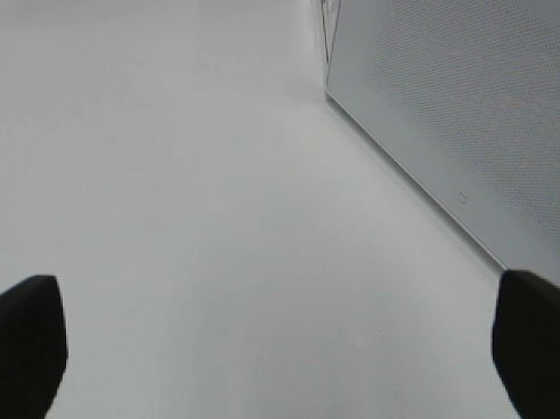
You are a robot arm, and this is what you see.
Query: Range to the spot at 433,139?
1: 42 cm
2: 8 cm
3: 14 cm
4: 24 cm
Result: 1: 42 cm
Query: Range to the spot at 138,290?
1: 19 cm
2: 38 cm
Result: 2: 38 cm
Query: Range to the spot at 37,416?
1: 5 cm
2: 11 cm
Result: 2: 11 cm
